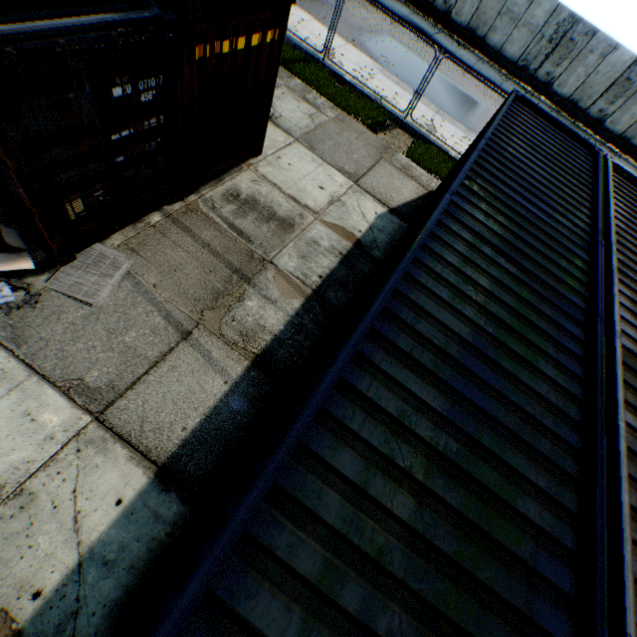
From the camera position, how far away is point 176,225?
245 inches

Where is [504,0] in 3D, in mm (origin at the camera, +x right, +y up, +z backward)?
(10236, 17535, -17562)

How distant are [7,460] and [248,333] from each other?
3393 millimetres

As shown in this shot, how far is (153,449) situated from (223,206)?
4.90 m

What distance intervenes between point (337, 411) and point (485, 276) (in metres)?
2.67

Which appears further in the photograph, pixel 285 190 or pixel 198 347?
pixel 285 190

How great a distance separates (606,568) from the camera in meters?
2.50

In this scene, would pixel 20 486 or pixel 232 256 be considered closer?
pixel 20 486

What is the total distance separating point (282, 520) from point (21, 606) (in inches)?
144

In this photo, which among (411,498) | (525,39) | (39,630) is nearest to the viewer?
(411,498)

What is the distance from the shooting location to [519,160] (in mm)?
5938

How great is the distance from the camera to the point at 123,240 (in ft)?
18.7

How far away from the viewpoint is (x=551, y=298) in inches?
160

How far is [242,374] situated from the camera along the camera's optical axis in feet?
17.2

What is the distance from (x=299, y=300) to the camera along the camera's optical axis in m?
6.34

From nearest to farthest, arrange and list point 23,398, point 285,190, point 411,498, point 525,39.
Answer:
point 411,498, point 23,398, point 285,190, point 525,39

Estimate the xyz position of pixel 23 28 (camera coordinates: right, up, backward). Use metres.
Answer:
(-2.87, 2.82, -3.10)

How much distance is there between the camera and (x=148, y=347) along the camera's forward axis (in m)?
4.96

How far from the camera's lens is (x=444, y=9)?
19.0 meters

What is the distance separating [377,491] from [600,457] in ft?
7.37

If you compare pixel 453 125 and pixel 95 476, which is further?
pixel 453 125

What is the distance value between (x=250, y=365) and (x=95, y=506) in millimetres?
2626

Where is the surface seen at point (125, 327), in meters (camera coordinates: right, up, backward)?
(-3.02, -0.15, -5.00)
